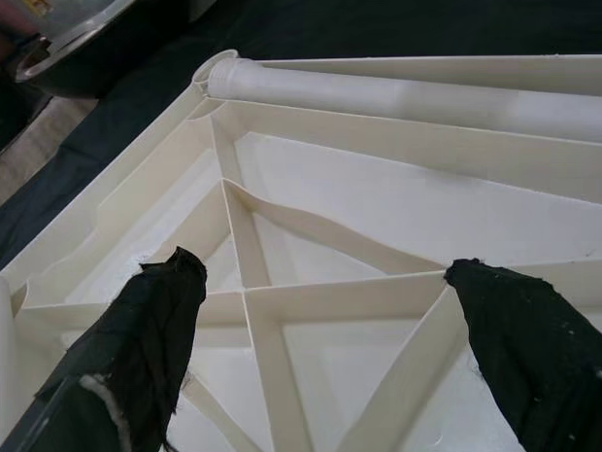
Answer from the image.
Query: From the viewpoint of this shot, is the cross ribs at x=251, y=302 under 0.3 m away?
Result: yes
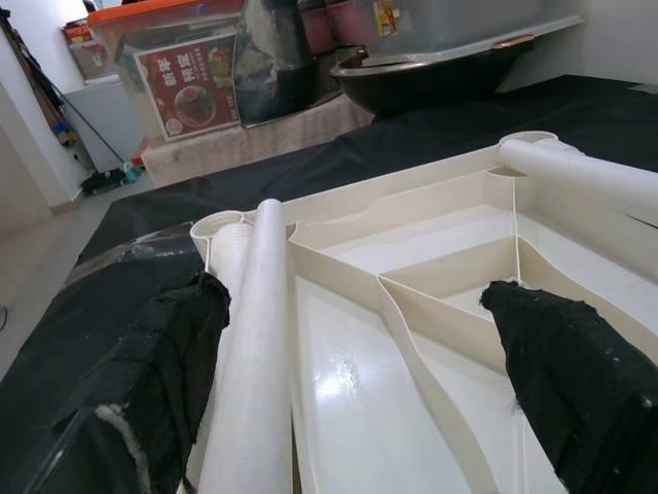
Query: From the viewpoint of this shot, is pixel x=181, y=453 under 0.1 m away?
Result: yes
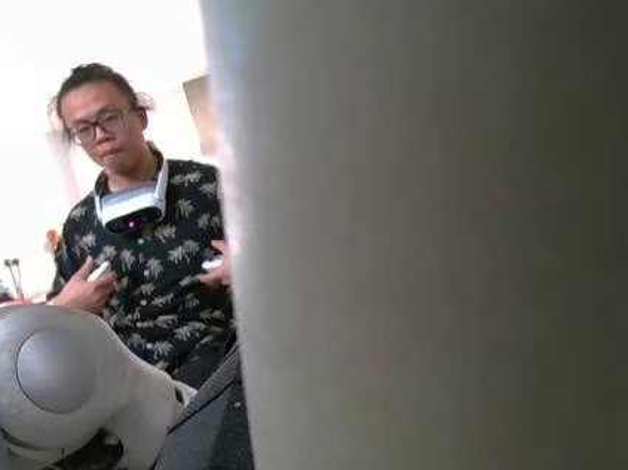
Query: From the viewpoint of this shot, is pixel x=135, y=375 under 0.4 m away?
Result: yes
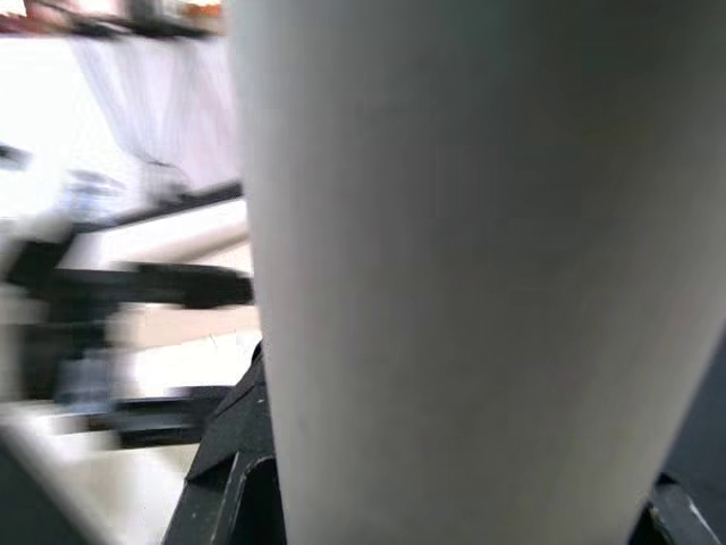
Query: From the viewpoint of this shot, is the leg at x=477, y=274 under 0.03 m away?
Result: no
